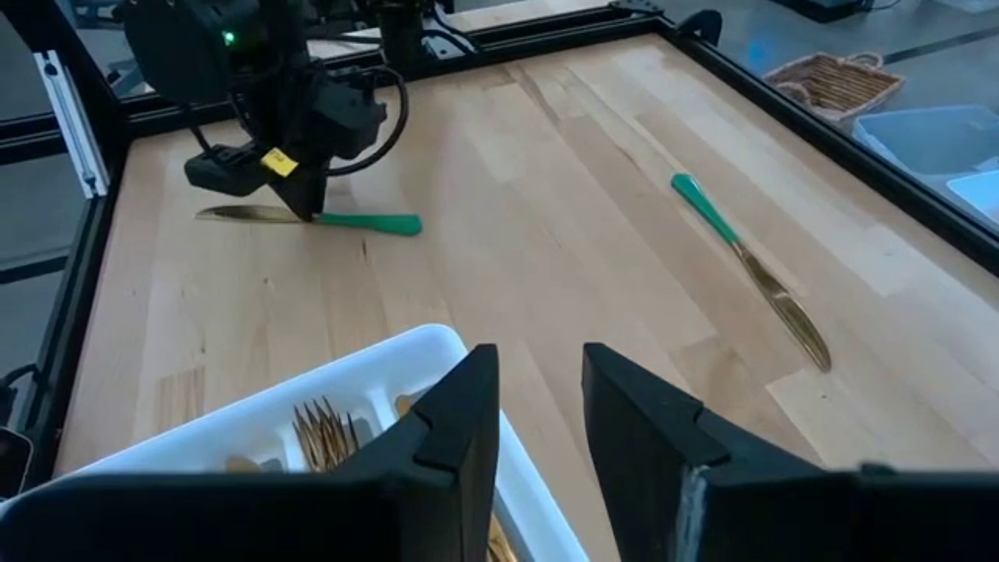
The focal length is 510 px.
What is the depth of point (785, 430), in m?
0.335
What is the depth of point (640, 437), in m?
0.075
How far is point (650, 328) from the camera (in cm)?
39.3
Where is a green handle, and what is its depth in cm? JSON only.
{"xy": [684, 184], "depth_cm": 50.2}
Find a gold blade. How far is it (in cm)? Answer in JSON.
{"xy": [796, 319], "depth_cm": 39.4}
